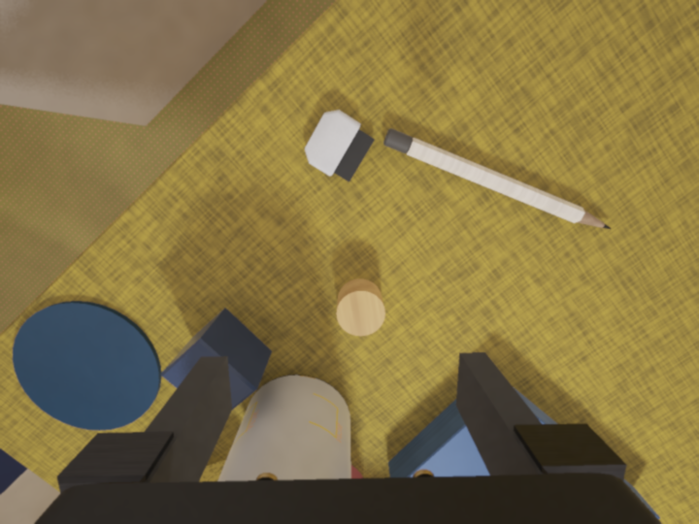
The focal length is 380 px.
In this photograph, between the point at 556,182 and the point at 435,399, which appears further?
the point at 435,399

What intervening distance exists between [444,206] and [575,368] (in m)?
0.151

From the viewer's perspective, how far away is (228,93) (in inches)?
37.21

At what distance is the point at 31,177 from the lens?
0.999m

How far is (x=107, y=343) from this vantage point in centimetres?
25.3

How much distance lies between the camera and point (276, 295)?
0.248 m

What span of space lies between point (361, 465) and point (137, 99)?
2.914 ft

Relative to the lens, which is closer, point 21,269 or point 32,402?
point 32,402

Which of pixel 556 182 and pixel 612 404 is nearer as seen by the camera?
pixel 556 182

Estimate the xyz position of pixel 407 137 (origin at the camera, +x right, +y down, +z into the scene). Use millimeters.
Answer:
(33, -71, 214)

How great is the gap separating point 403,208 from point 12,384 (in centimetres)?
29.9

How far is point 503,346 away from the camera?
0.259m

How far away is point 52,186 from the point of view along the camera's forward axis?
1006mm

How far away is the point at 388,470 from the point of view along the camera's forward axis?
0.941ft

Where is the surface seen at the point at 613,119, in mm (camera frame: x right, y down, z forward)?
(154, -83, 220)

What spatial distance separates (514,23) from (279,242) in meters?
0.182

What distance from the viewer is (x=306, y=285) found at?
0.247 metres
